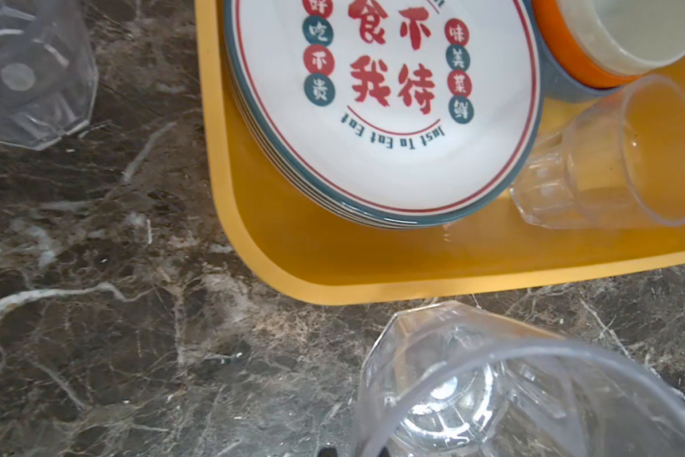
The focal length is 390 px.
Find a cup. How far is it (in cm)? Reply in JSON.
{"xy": [613, 175], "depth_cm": 21.5}
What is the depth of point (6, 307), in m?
0.185
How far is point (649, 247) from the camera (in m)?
0.279
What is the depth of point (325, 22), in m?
0.225
